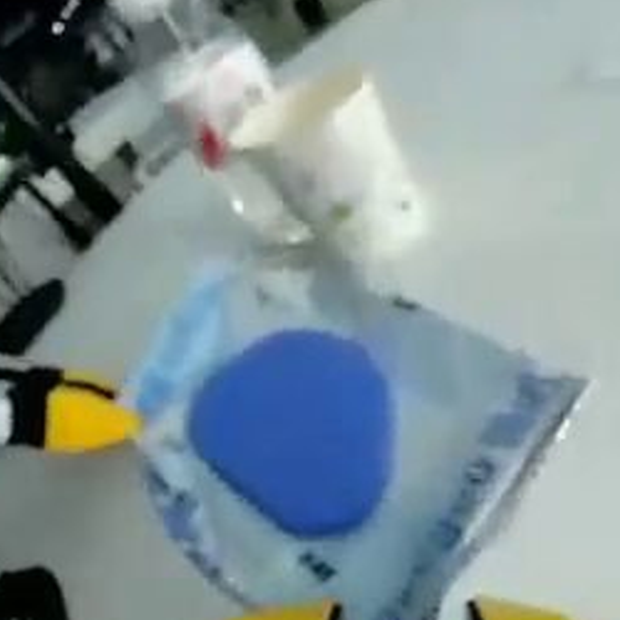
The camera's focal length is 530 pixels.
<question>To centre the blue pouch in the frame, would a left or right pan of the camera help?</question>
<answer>right</answer>
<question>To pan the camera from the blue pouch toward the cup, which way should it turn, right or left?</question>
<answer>left</answer>
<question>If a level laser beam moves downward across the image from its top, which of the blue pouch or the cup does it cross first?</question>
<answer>the cup</answer>
